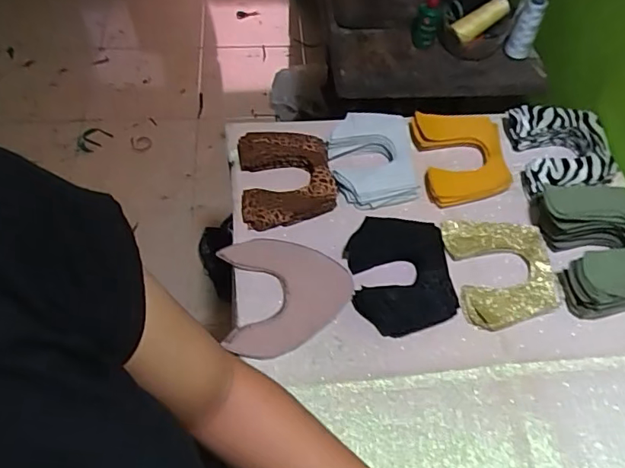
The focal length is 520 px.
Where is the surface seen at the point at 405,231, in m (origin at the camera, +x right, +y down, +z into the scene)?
(0.128, -0.003, 0.718)

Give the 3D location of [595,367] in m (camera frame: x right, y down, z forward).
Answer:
(0.348, 0.165, 0.639)

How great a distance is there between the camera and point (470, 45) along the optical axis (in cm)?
97.6

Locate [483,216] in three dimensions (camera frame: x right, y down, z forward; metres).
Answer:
(0.255, -0.026, 0.774)

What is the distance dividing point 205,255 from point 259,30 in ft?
4.387

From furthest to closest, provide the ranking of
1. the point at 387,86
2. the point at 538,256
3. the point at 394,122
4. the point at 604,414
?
1. the point at 387,86
2. the point at 394,122
3. the point at 538,256
4. the point at 604,414

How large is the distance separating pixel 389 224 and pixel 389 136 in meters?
0.165

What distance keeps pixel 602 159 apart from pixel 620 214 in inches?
5.01

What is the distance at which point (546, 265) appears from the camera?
0.710m

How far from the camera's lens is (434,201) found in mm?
773

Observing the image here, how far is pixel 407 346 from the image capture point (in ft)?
2.128

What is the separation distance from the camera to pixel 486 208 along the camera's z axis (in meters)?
0.772

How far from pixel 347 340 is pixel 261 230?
19.9cm

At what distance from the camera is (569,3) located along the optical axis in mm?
1060

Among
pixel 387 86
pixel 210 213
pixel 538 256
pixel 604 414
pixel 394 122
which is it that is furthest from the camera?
pixel 210 213

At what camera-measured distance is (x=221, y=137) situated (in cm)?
185.7

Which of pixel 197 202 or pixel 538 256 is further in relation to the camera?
pixel 197 202

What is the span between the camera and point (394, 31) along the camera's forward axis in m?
0.992

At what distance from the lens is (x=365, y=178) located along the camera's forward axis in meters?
0.758

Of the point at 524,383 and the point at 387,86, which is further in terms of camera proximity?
the point at 387,86

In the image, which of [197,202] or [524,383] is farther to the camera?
[197,202]

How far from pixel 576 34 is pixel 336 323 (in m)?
0.806

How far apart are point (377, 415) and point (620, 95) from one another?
0.652m
